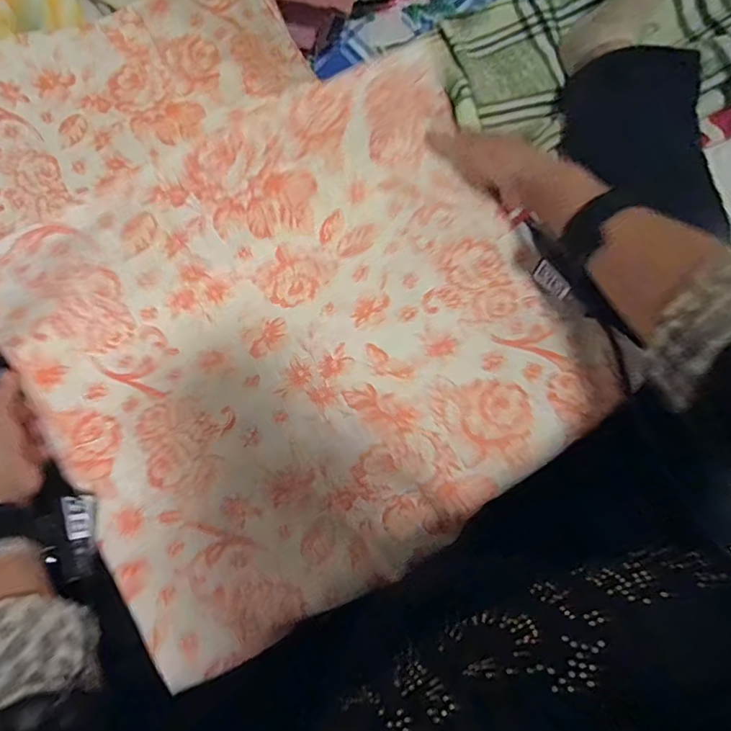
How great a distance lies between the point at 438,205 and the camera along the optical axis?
0.516m

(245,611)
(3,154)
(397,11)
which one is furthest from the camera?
(397,11)

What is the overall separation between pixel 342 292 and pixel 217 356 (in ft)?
0.437

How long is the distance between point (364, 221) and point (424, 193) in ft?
0.220

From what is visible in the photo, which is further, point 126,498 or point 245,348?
point 245,348

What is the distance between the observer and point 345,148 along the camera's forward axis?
49.7 centimetres

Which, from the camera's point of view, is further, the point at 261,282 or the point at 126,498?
the point at 261,282

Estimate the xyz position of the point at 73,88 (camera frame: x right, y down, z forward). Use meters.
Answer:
(-0.370, -0.347, 0.592)

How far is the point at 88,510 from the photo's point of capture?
380 mm

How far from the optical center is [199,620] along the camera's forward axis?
37.9cm

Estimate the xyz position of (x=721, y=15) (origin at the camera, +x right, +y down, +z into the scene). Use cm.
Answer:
(42.6, -42.9, 67.2)

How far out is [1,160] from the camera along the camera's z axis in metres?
0.580

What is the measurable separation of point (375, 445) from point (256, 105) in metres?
0.533

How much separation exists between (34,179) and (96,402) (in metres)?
0.356

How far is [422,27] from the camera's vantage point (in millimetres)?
755

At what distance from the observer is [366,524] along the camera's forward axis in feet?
1.544

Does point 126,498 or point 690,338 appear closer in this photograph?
point 690,338

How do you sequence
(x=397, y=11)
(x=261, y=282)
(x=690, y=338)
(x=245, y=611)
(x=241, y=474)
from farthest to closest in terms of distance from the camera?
1. (x=397, y=11)
2. (x=261, y=282)
3. (x=241, y=474)
4. (x=245, y=611)
5. (x=690, y=338)

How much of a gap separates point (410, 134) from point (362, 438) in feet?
1.002

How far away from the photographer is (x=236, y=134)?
0.451 m

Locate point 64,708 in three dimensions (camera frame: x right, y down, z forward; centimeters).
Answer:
(-16.3, 18.4, 26.2)

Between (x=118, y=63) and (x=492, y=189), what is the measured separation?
1.651ft

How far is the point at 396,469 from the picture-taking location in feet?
1.523
